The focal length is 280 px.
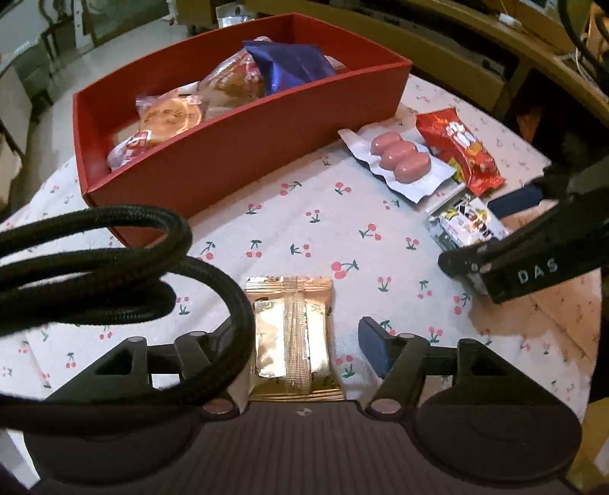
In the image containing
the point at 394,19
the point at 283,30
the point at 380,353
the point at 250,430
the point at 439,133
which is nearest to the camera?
the point at 250,430

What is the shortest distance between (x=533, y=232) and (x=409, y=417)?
11.3 cm

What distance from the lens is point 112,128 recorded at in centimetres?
23.7

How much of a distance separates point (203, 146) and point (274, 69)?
0.328 feet

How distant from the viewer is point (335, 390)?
12.9 cm

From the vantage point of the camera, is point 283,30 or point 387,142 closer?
point 387,142

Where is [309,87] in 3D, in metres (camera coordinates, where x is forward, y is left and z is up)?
(0.166, -0.003, 0.113)

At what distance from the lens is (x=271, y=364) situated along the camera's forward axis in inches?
5.34

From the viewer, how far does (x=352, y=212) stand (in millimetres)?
203

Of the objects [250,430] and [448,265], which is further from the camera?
[448,265]

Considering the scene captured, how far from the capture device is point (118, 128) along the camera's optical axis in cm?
24.1

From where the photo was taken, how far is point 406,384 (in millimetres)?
69

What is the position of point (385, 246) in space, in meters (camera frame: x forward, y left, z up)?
(0.191, -0.056, 0.007)

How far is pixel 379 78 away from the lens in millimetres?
200

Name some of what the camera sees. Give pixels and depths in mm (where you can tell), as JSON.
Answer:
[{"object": "sausage pack", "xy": [400, 160], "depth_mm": 216}, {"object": "gold wafer pack", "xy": [291, 339], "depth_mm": 144}, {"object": "red box", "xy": [244, 149], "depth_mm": 177}, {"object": "black braided cable", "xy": [114, 267]}, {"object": "red candy bag", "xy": [457, 152], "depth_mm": 213}]

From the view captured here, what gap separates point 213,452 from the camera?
0.146 feet

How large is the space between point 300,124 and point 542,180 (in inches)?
7.44

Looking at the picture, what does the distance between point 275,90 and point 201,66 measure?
0.145 meters
